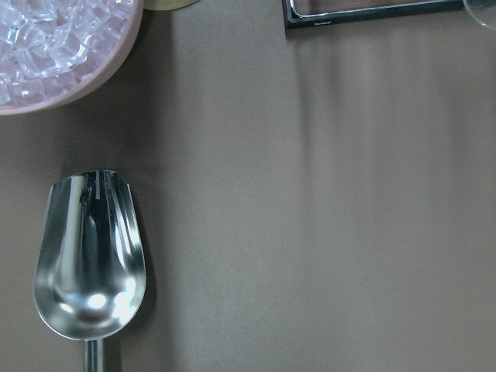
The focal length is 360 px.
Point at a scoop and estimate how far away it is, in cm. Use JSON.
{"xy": [90, 275], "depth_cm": 32.1}
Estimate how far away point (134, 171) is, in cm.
34.4
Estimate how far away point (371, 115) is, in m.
0.35
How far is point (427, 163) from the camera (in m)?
0.36
